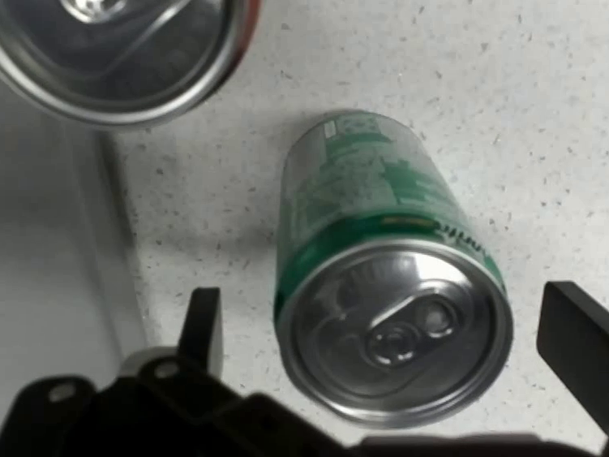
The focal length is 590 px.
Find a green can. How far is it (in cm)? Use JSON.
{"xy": [392, 303], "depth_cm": 13.4}
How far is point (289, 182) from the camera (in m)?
0.19
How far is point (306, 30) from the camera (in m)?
0.20
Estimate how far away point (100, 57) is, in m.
0.11
